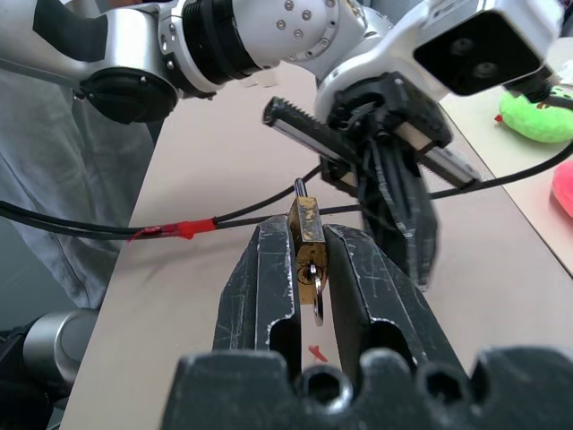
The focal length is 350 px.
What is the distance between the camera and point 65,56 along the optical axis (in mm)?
225

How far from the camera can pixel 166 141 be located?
0.452 meters

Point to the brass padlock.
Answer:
(307, 246)

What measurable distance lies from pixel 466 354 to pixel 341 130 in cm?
18.2

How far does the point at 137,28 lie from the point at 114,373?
23.7 cm

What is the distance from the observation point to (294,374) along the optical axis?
0.199 feet

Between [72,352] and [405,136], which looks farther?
[72,352]

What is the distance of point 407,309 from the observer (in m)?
0.064

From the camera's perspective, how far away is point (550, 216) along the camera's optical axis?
0.345 m

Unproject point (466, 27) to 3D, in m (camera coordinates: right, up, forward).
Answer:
(0.073, 0.074, 0.138)

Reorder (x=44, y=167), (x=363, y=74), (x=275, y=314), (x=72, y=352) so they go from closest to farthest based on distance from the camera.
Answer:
(x=275, y=314), (x=363, y=74), (x=72, y=352), (x=44, y=167)

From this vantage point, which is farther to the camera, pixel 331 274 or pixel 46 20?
pixel 46 20

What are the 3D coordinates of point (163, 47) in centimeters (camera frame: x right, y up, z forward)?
(-8.1, 11.4, 23.8)

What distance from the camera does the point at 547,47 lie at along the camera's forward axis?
0.140 metres

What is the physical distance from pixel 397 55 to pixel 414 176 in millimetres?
59

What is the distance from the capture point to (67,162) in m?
0.569

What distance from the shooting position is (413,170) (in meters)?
0.166

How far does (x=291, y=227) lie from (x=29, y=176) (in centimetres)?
60.7
